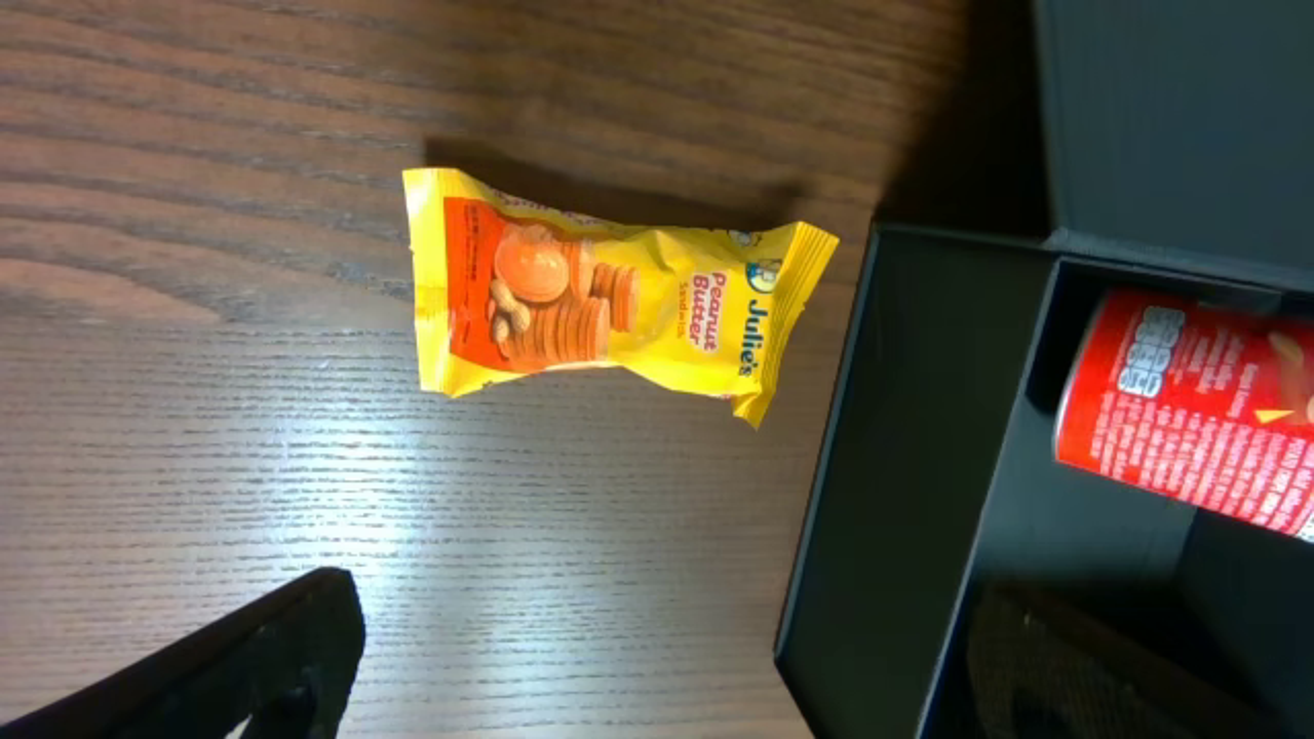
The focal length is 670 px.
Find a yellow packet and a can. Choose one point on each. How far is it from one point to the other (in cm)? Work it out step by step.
Yellow packet: at (555, 288), depth ~ 18.4 cm
Can: at (1183, 421), depth ~ 20.5 cm
Offset across the image ~ 19.5 cm
Depth offset = 20.5 - 18.4 = 2.1 cm
Distance = sqrt(offset across the image**2 + depth offset**2) = sqrt(19.5**2 + 2.1**2) = 19.6 cm
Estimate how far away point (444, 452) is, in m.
0.221
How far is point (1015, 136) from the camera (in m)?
0.236
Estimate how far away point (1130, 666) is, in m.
0.067
